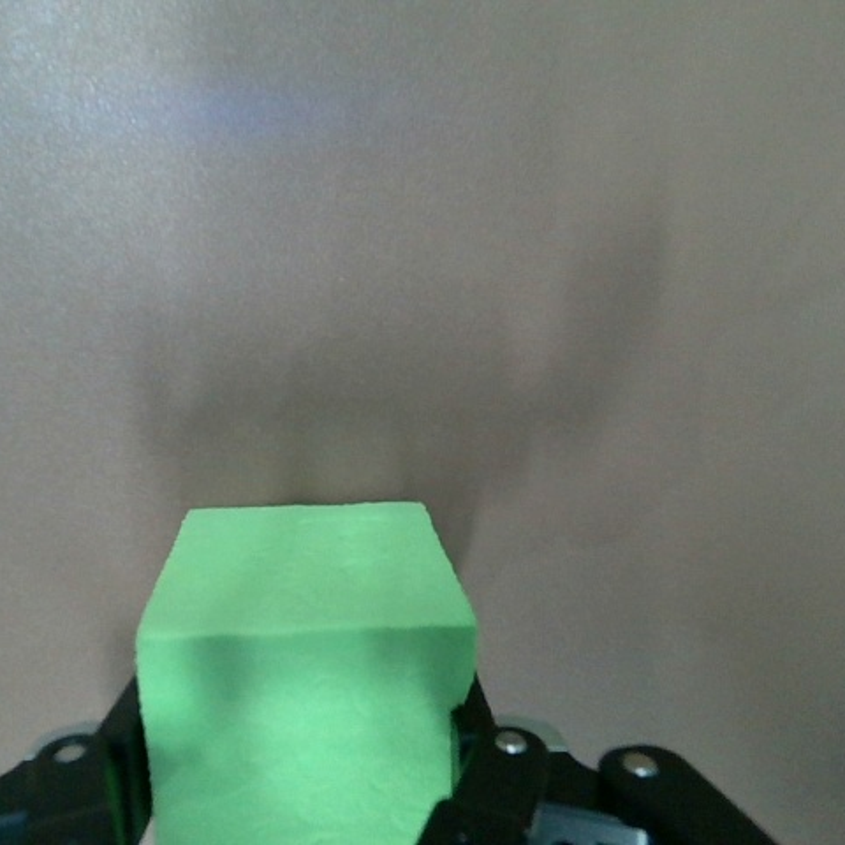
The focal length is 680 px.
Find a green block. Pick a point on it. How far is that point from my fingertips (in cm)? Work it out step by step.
Where the fingertips would meet: pixel (309, 673), depth: about 16.4 cm
Green block: pixel (305, 643), depth: about 11.1 cm
Ahead = object depth - fingertip depth = 11.1 - 16.4 = -5.3 cm
Right of the fingertips: about 0.3 cm
Down from the fingertips: about -2.4 cm
Straight-line distance = sqrt(ahead^2 + right^2 + down^2) = sqrt((-5.3)^2 + 0.3^2 + (-2.4)^2) = 5.8 cm
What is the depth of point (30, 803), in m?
0.096
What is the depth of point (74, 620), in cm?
17.2
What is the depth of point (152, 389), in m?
0.162
